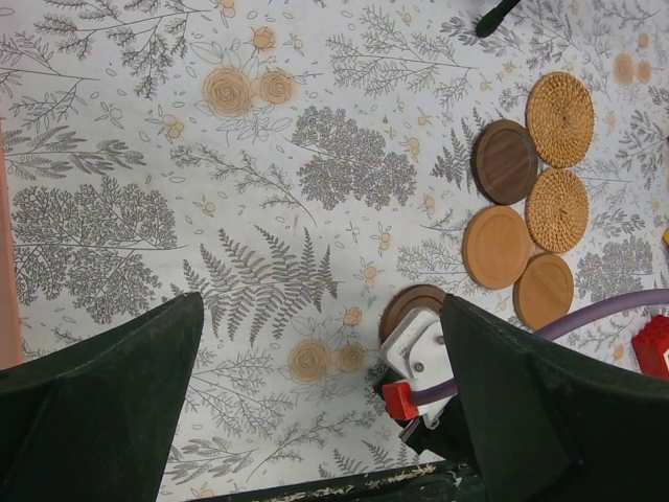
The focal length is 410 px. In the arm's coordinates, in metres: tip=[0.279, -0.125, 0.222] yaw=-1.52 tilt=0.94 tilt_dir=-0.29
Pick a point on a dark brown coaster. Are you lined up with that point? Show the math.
Dark brown coaster: at (421, 295)
Where the gripper would land, going straight down: (222, 273)
Error right in the picture ≈ 0.190 m
Error up in the picture ≈ -0.026 m
Picture right, in the arm's axes = (cos(yaw), sin(yaw)) = (cos(-1.52), sin(-1.52)) = (0.051, -0.999)
Picture up, in the arm's axes = (-sin(yaw), cos(yaw)) = (0.999, 0.051)
Move = error right × picture right + error up × picture up = 0.190 × (0.051, -0.999) + (-0.026) × (0.999, 0.051) = (-0.016, -0.191) m
Target = tip + move = (0.279, -0.125) + (-0.016, -0.191) = (0.263, -0.316) m
Length of the move = √((-0.016)² + (-0.191)²) = 0.192 m
Lined up (within 0.02 m)? 0.192 ≥ 0.02, so no
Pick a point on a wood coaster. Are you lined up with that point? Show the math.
Wood coaster: at (496, 248)
Where the gripper would land, going straight down: (222, 273)
Error right in the picture ≈ 0.284 m
Error up in the picture ≈ 0.021 m
Picture right, in the arm's axes = (cos(yaw), sin(yaw)) = (cos(-1.52), sin(-1.52)) = (0.051, -0.999)
Picture up, in the arm's axes = (-sin(yaw), cos(yaw)) = (0.999, 0.051)
Move = error right × picture right + error up × picture up = 0.284 × (0.051, -0.999) + 0.021 × (0.999, 0.051) = (0.035, -0.283) m
Target = tip + move = (0.279, -0.125) + (0.035, -0.283) = (0.314, -0.408) m
Length of the move = √(0.035² + (-0.283)²) = 0.285 m
Lined up (within 0.02 m)? 0.285 ≥ 0.02, so no
